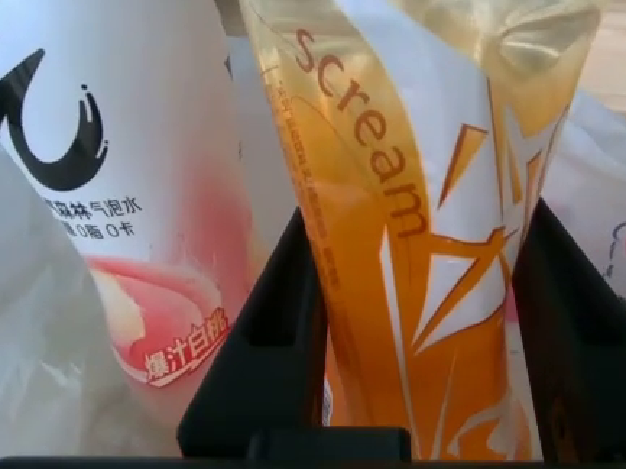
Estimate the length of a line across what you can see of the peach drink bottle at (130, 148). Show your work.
Real size ≈ 5.9 cm
Opposite edges: (44, 198), (232, 91)
Size in pixels = √((232 - 44)² + (198 - 91)²) = 216 px
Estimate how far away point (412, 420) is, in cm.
9.8
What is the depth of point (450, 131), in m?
0.067
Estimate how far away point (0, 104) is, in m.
0.110
